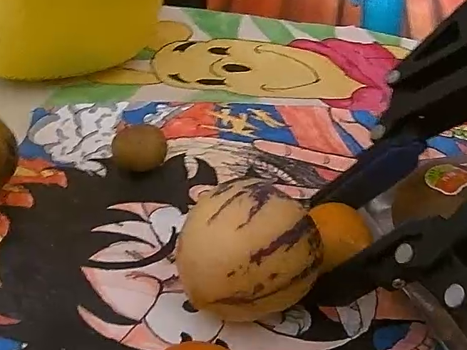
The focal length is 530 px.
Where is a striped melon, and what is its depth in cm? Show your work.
Position in the image: (247, 251)
Edge pixels: (178, 271), (316, 226)
Size in the image = √((316 − 178)² + (271 − 226)²) = 145 px
Physical size ≈ 5.0 cm
Depth = focal length × physical size ÷ size in the image = 530 × 5.0 ÷ 145 = 18.3 cm
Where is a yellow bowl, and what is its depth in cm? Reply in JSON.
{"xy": [57, 20], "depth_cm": 31.9}
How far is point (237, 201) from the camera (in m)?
0.178
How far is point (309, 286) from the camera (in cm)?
18.6
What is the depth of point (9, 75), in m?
0.356
